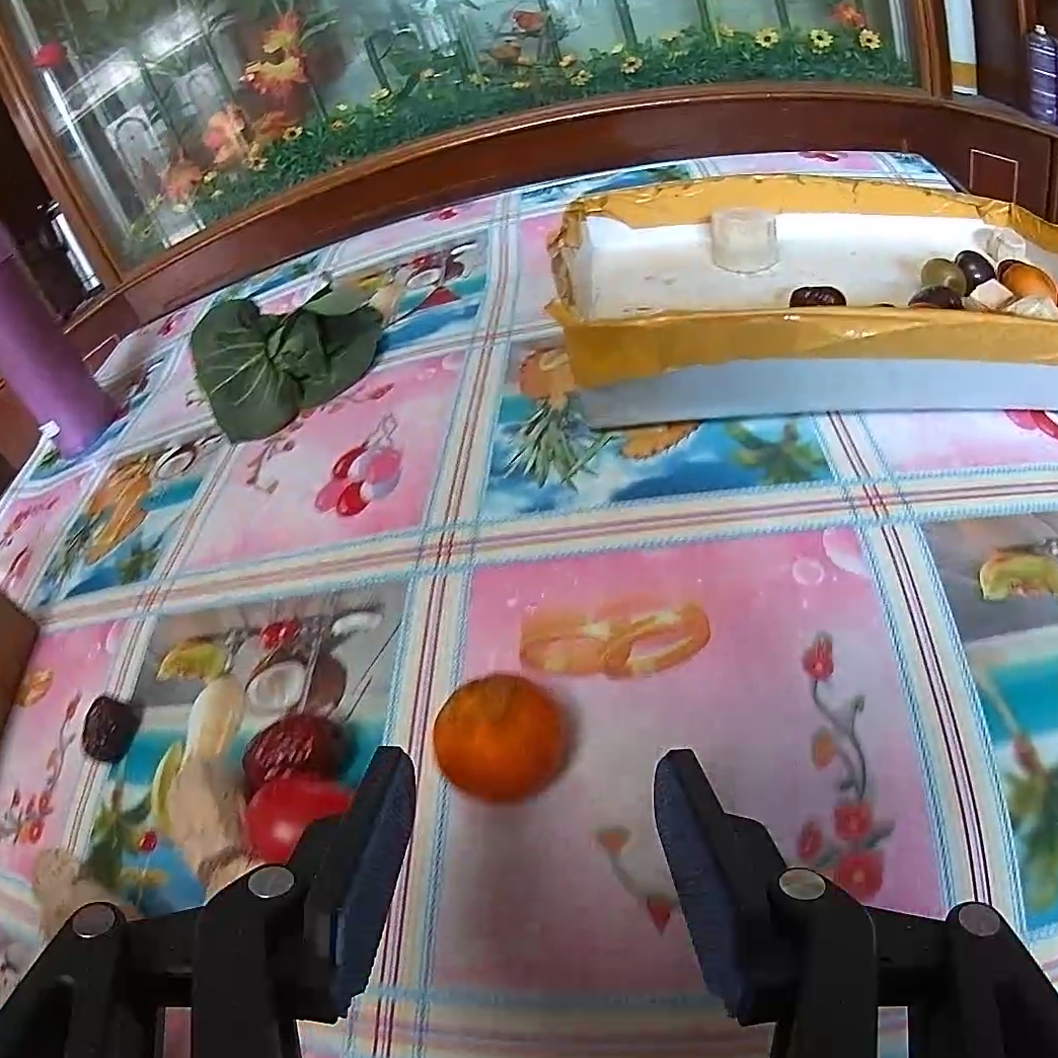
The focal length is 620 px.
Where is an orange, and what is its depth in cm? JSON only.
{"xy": [501, 737], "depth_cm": 13.9}
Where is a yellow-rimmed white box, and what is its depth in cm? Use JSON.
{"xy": [876, 352], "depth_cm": 17.6}
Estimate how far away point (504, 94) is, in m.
0.868
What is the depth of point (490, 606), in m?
0.193
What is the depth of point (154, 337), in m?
0.480
